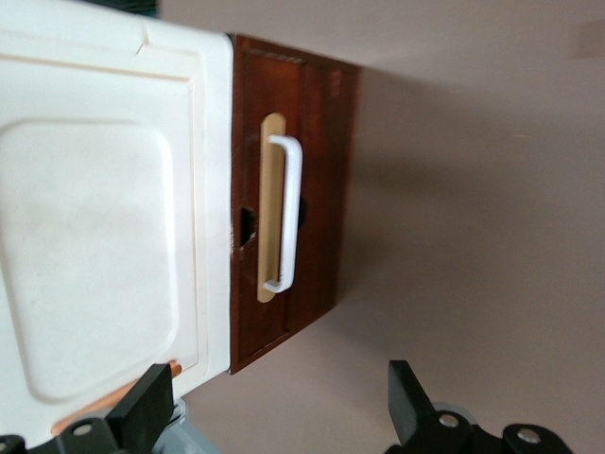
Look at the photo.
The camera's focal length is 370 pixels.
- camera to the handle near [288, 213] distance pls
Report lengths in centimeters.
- About 37.0 cm from the camera.
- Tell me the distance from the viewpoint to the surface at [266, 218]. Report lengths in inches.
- 15.3 in.
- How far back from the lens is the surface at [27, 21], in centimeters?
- The depth is 19.7 cm.
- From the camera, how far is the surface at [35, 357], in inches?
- Depth: 9.8 in.
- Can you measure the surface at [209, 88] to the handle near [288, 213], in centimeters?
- I'd say 13.7 cm.
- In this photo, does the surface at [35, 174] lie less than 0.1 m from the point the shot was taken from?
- no
